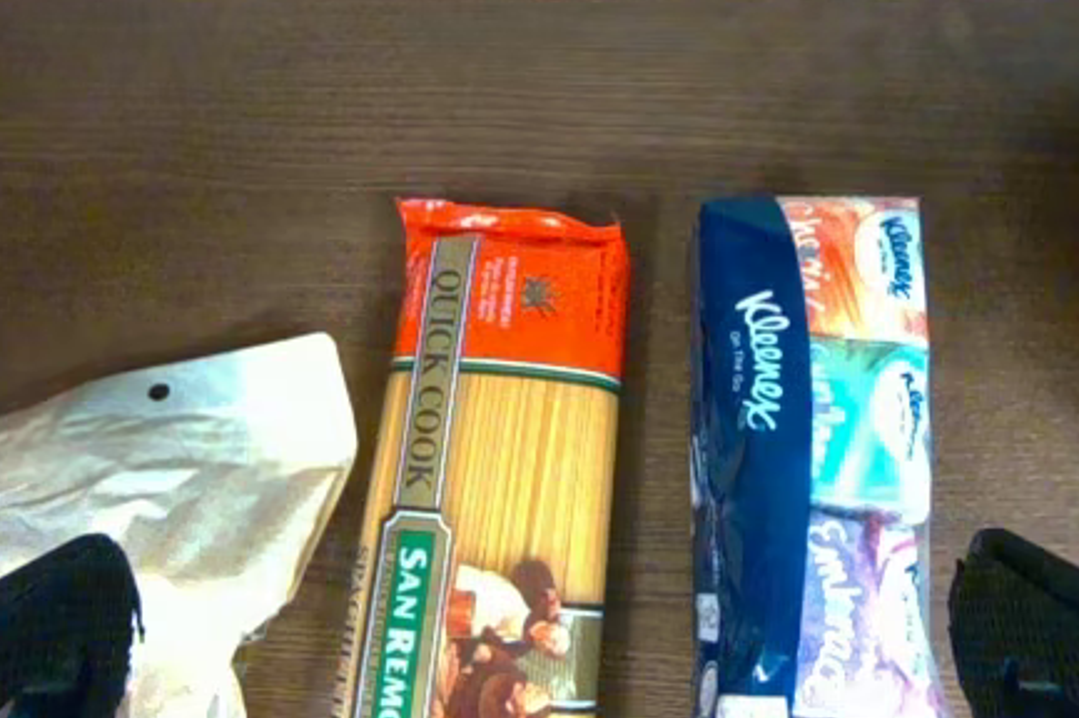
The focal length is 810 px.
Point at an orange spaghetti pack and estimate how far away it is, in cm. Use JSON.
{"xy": [469, 664], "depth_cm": 25.0}
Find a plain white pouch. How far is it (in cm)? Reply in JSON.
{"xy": [185, 457], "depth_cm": 28.9}
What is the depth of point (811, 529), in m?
0.225
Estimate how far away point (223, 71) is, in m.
0.383
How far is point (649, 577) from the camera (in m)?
0.287
